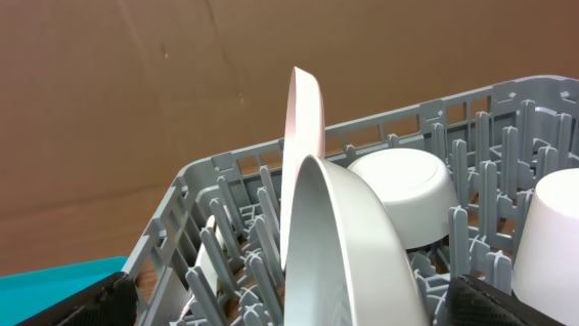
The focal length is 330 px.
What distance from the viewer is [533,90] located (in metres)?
0.413

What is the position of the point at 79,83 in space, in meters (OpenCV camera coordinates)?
(-0.386, -0.146, 0.610)

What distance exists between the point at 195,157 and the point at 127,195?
17.3 centimetres

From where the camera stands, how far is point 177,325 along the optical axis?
21.5 centimetres

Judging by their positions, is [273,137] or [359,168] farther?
[273,137]

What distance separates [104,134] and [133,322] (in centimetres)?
64.7

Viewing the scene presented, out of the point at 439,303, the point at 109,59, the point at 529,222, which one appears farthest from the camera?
the point at 109,59

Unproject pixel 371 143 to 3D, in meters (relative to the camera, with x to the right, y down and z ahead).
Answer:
(0.113, -0.027, 0.455)

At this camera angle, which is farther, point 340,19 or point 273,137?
point 273,137

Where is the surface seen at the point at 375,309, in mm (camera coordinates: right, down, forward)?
(20, 33, 74)

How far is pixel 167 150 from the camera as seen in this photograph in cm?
65.5

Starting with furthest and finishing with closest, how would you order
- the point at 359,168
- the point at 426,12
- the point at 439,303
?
the point at 426,12 > the point at 359,168 > the point at 439,303

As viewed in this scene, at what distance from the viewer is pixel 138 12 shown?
0.551 metres

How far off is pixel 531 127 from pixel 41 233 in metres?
0.827

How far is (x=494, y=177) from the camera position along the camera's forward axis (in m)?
0.291

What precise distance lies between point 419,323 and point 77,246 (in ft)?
1.996

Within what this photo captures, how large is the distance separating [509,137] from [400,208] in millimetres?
159

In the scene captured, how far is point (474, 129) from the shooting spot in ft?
1.432

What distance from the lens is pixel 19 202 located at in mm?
734

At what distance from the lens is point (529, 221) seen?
21.6 cm

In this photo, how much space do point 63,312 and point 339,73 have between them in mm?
554

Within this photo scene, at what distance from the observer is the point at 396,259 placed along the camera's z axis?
0.088m

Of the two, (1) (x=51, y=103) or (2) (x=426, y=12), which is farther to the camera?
(1) (x=51, y=103)
